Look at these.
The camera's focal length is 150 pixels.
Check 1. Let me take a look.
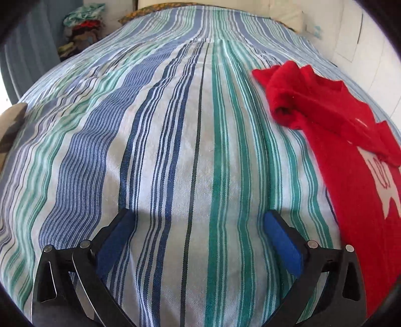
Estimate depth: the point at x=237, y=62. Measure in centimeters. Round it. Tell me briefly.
24 centimeters from the camera.
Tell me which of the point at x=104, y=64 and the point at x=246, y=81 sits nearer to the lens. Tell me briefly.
It's the point at x=246, y=81.
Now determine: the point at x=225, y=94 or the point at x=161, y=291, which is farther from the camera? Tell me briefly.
Probably the point at x=225, y=94.
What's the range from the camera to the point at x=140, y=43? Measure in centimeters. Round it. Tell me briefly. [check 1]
Maybe 36 centimeters.
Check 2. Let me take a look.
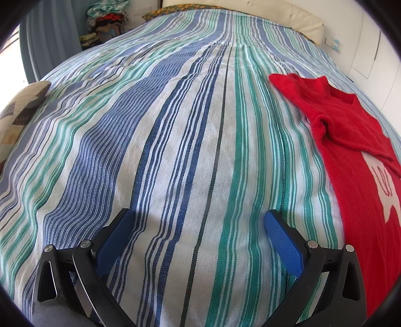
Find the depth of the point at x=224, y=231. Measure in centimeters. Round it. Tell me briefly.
Its depth is about 8 centimeters.
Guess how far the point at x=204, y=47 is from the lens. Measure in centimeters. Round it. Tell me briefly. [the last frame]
Maybe 33 centimeters.
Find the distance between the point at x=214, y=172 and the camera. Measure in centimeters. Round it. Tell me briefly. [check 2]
The point at x=214, y=172 sits about 10 centimeters away.
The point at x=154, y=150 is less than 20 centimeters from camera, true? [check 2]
Yes
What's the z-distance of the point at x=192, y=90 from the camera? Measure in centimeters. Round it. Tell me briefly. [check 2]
Looks like 17 centimeters.
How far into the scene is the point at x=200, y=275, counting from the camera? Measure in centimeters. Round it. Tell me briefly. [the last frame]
Looks like 7 centimeters.
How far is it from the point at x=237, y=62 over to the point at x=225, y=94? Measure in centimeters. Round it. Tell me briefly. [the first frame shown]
Roughly 15 centimeters.
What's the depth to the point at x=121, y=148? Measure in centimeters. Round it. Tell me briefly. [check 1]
Looks like 11 centimeters.
